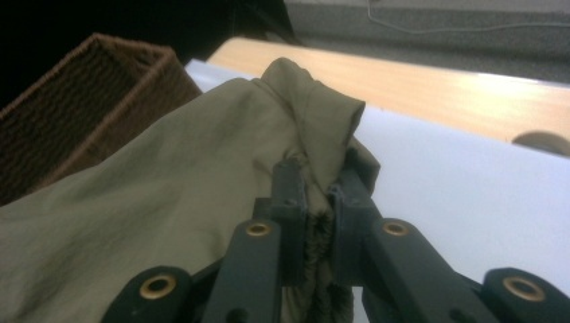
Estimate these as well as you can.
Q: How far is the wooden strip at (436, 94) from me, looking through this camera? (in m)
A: Its depth is about 0.350 meters.
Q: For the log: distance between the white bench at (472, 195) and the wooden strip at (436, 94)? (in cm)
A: About 14.6 centimeters apart.
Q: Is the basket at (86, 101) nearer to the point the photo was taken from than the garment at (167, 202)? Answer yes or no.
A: no
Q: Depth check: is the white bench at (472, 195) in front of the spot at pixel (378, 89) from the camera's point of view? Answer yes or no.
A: yes
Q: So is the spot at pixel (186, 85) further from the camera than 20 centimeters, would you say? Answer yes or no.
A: yes
